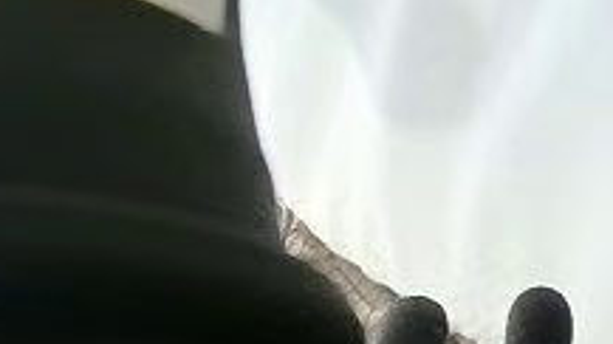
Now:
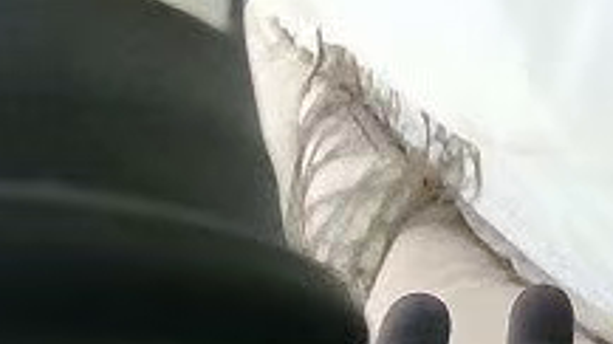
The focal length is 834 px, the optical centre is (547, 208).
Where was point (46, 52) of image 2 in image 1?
on the gripper
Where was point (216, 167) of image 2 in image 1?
on the gripper
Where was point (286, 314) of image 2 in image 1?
on the gripper
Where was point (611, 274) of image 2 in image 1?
out of view
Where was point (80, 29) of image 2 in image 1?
on the gripper
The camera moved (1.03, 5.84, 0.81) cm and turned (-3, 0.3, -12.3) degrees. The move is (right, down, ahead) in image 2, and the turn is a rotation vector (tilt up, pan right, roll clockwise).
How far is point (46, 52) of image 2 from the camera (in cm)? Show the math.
In image 1: it moves with the camera, so can't triangulate
Depth by eye ≈ 5.2 cm
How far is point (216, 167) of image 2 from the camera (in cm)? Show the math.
In image 1: it moves with the camera, so can't triangulate
Depth by eye ≈ 5.8 cm
